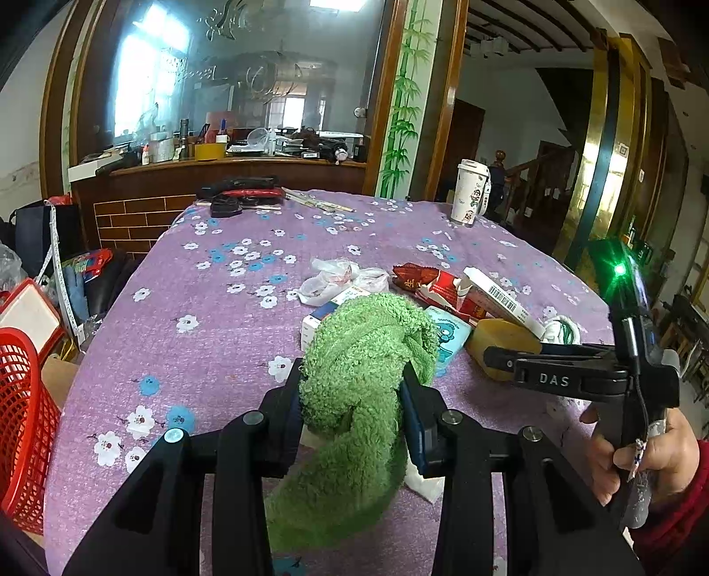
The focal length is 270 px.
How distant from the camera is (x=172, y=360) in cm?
18.9

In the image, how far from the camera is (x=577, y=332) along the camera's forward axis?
237 millimetres

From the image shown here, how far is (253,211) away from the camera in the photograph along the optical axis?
52.8 centimetres

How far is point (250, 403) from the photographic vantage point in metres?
0.175

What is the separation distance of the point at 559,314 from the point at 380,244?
13.31 inches

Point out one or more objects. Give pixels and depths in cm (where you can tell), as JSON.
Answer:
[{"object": "green fluffy cloth", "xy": [359, 390], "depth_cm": 9.7}, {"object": "red basket", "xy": [22, 421]}]

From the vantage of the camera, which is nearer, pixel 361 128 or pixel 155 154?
pixel 155 154

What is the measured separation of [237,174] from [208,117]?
0.320 meters

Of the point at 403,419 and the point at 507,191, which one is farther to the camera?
the point at 507,191

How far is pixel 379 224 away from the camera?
56.6 centimetres

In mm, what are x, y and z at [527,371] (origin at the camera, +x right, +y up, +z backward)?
(117, -51, -150)

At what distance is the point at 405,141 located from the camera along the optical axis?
98.3 centimetres

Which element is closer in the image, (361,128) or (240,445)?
(240,445)

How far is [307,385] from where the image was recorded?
100 mm

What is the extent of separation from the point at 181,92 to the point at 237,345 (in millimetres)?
1068

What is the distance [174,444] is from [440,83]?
3.952 feet

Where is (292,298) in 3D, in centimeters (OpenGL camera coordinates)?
(-6.6, -0.4, -29.1)

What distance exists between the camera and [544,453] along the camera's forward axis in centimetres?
5.3
